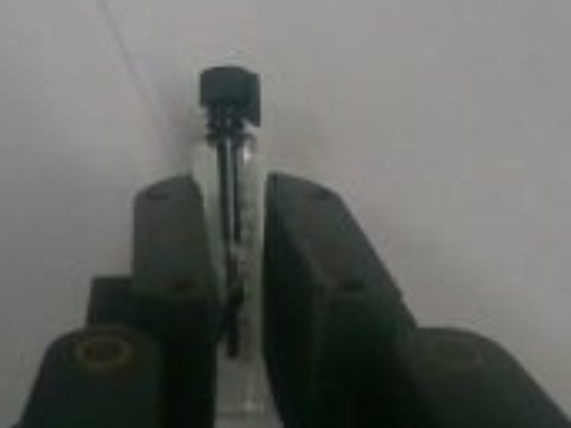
Query: Distance between the surface at (345,282) and the surface at (499,185) please
a) 61 millimetres
b) 100 millimetres
Result: a) 61 millimetres
Query: what depth is the surface at (358,28) at
a) 78 millimetres
b) 46 millimetres
c) 133 millimetres
d) 27 millimetres
Result: c) 133 millimetres
Query: Tell me the distance from the viewpoint to the surface at (499,185).
a) 88 millimetres
b) 129 millimetres
Result: b) 129 millimetres
Query: dist the surface at (332,399) to the surface at (131,172)?
a) 41 millimetres
b) 63 millimetres
Result: b) 63 millimetres
Query: Tell me the distance from the viewpoint to the surface at (405,205).
a) 72 millimetres
b) 127 millimetres
Result: b) 127 millimetres
Query: what is distance between the surface at (385,31) and the surface at (358,28)
Result: 5 millimetres
Query: Check whether the distance from the camera to the surface at (345,282) is below 180 millimetres.
a) No
b) Yes
Result: b) Yes
Query: How far away from the viewer does the surface at (131,172) sit?
a) 29 millimetres
b) 60 millimetres
c) 258 millimetres
d) 125 millimetres
Result: d) 125 millimetres
